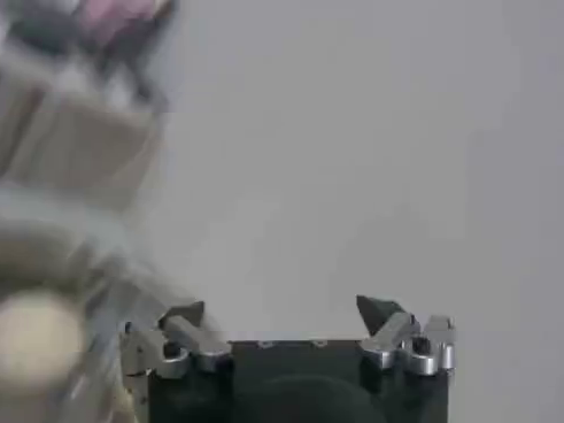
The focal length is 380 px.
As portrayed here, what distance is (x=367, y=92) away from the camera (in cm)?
53.9

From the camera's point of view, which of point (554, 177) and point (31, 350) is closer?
point (31, 350)

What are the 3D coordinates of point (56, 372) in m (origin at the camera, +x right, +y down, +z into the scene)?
(-0.177, 0.127, 0.282)

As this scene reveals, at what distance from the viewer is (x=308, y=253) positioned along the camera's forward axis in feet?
1.754

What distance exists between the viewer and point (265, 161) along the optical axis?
629 mm

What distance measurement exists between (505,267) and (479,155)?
12.5 centimetres

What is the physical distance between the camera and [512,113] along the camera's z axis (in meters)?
0.411

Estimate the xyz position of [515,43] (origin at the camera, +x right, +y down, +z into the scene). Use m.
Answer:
(0.260, -0.188, 0.428)

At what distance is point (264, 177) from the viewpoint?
0.622 m

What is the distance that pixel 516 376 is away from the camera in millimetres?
347

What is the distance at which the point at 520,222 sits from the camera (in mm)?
377

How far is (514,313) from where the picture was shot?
36.0cm

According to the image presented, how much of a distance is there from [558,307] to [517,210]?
96 mm

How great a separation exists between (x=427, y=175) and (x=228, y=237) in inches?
13.32

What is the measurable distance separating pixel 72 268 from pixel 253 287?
0.969 feet

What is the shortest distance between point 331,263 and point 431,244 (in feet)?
0.434

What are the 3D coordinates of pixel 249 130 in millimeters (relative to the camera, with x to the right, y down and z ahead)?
(-58, -144, 671)

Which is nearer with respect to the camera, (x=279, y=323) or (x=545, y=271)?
(x=545, y=271)

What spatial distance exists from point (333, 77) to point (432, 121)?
18.2cm

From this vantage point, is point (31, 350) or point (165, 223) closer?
point (31, 350)

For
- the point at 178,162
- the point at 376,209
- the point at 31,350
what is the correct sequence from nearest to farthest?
1. the point at 31,350
2. the point at 376,209
3. the point at 178,162

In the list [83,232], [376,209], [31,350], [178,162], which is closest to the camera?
[31,350]

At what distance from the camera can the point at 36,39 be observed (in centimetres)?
65.7
